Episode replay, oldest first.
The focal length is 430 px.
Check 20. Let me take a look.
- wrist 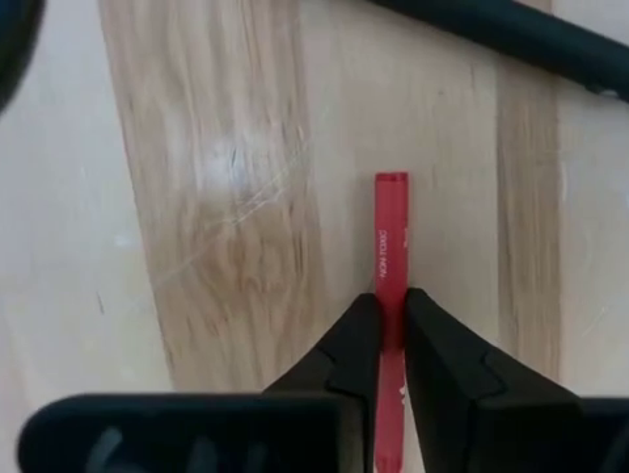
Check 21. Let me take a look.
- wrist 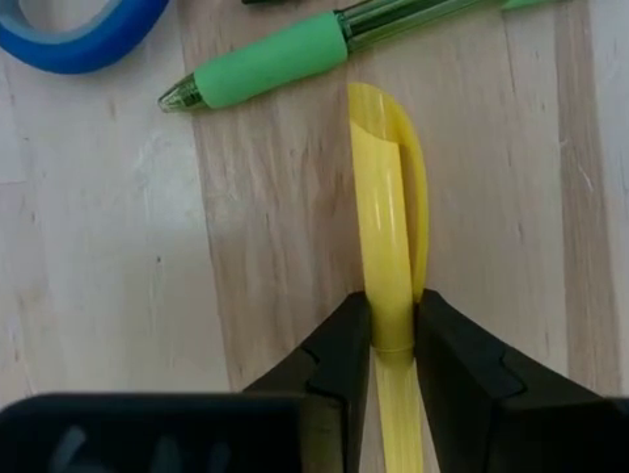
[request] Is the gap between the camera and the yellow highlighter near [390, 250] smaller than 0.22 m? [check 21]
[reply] Yes
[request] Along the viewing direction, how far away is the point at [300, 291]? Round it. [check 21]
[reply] Approx. 0.10 m
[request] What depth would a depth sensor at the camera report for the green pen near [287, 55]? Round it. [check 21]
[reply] Approx. 0.09 m
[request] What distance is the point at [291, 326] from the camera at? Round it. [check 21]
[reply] Approx. 0.10 m
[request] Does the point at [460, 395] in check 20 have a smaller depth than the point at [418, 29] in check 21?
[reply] Yes
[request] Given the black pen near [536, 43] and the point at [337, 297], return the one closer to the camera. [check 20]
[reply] The black pen near [536, 43]
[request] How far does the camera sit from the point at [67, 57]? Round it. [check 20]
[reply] Approx. 0.09 m
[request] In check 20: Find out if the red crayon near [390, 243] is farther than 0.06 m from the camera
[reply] Yes
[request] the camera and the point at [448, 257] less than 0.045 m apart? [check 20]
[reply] No
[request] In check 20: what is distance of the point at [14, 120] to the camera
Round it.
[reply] Approx. 0.10 m
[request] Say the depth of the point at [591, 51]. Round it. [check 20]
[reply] Approx. 0.07 m
